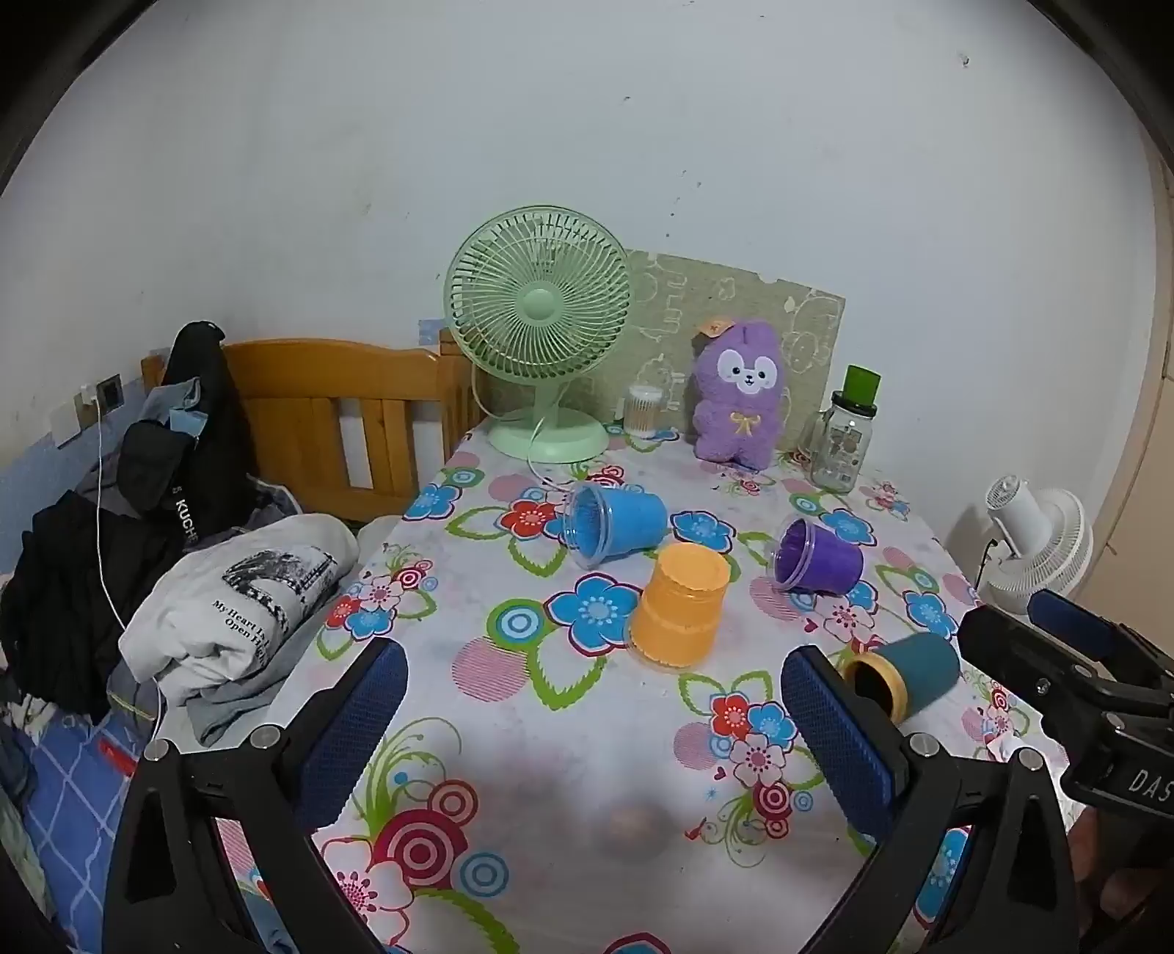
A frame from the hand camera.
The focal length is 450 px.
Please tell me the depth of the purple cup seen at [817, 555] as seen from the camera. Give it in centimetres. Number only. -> 37.0
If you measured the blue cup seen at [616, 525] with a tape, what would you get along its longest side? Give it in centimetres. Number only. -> 10.8
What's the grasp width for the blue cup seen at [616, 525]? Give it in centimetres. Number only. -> 6.7
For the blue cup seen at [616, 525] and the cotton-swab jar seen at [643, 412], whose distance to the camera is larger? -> cotton-swab jar
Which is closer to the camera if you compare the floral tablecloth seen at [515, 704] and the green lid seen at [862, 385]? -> floral tablecloth
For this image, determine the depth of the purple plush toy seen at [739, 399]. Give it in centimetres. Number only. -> 59.8
